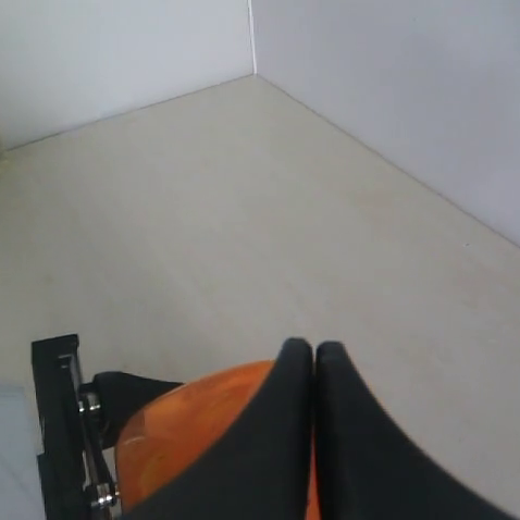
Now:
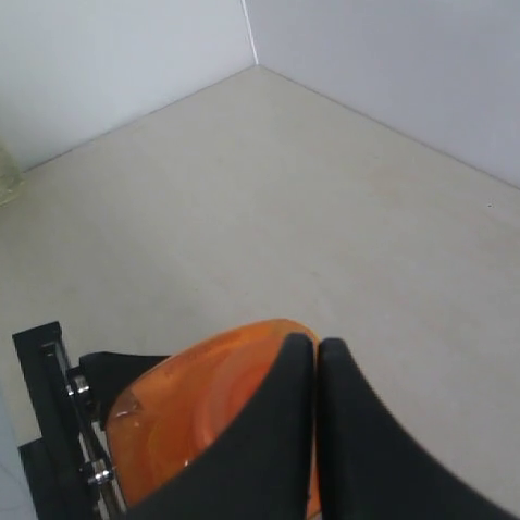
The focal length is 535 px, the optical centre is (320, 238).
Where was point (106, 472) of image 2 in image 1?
[109, 497]
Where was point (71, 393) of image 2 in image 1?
[82, 409]
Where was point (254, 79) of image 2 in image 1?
[252, 90]
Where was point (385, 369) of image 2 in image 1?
hidden
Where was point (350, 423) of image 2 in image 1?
on the gripper
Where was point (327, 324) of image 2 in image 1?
hidden
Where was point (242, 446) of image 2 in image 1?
on the gripper
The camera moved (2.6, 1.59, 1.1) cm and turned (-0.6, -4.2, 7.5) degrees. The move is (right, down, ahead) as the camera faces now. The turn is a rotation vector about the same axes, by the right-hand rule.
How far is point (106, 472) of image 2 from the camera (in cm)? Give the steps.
Match in image 1: (109, 497)
Lens distortion: small
Without the rotation = (109, 497) rotated by (0.6, 4.2, -7.5) degrees = (188, 506)
Parallax in x = 188 - 106 = 82 px
Pixels from centre = 188 - 320 = -132 px
Depth = (focal length × move right - pixels from centre × move ahead) / parallax = (535 × 2.6 - (-132) × 1.1) / 82 = (1391 - (-145.2)) / 82 = 1536.2 / 82 = 18.7 cm
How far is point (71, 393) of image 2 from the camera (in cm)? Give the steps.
Match in image 1: (82, 409)
Lens distortion: small
Without the rotation = (82, 409) rotated by (0.6, 4.2, -7.5) degrees = (151, 424)
Parallax in x = 151 - 71 = 80 px
Pixels from centre = 151 - 320 = -169 px
Depth = (focal length × move right - pixels from centre × move ahead) / parallax = (535 × 2.6 - (-169) × 1.1) / 80 = (1391 - (-185.9)) / 80 = 1576.9 / 80 = 19.7 cm
